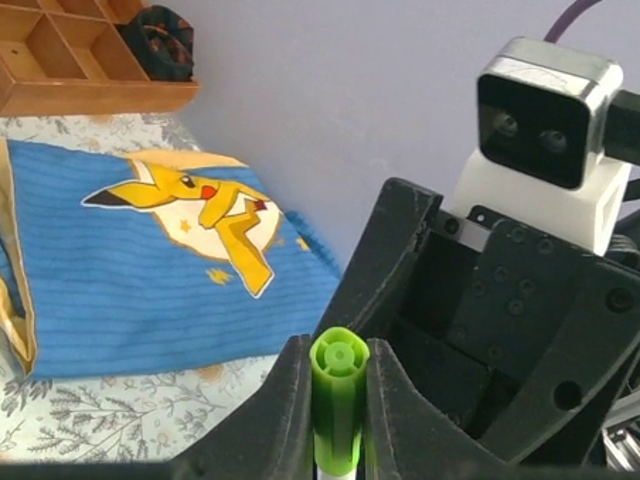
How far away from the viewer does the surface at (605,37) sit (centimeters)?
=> Approximately 63.7 centimeters.
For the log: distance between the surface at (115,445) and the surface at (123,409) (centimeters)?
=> Roughly 3.1 centimeters in a straight line.
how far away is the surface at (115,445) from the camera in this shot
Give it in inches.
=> 18.7 inches or so.
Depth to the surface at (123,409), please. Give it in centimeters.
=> Approximately 49.7 centimeters.
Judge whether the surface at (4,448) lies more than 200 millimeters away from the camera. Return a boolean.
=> True
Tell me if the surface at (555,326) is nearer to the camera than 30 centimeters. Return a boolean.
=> True
